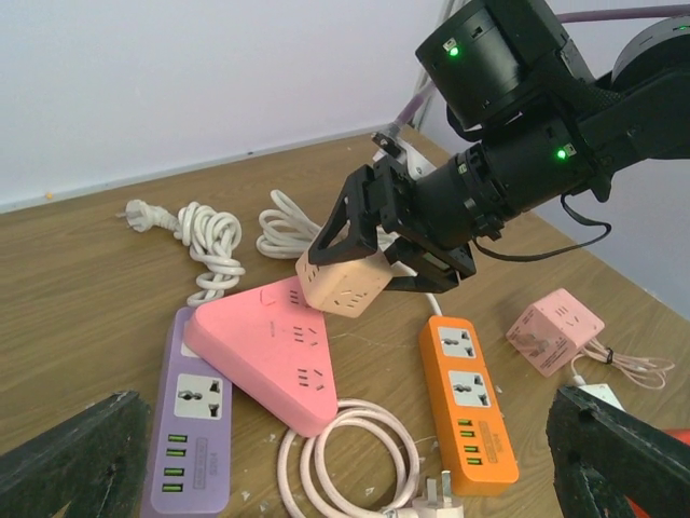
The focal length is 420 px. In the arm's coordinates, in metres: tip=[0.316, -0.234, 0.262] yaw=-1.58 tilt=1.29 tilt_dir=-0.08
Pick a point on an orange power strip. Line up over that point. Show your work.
Orange power strip: pixel (478, 458)
Going straight down, the gripper lands: below the picture
Offset right in the picture ~ 0.153 m
Offset up in the picture ~ 0.094 m
Picture right, in the arm's axes = (cos(yaw), sin(yaw)) = (cos(-1.58), sin(-1.58)) = (-0.009, -1.000)
Picture up, in the arm's axes = (-sin(yaw), cos(yaw)) = (1.000, -0.009)
Move = offset right * picture right + offset up * picture up = 0.153 * (-0.009, -1.000) + 0.094 * (1.000, -0.009) = (0.093, -0.154) m
Goal = tip + move = (0.316, -0.234) + (0.093, -0.154) = (0.409, -0.388) m
Length of the move = sqrt(0.093**2 + (-0.154)**2) = 0.180 m
Already lined up (within 0.02 m)? 0.180 >= 0.02, so no
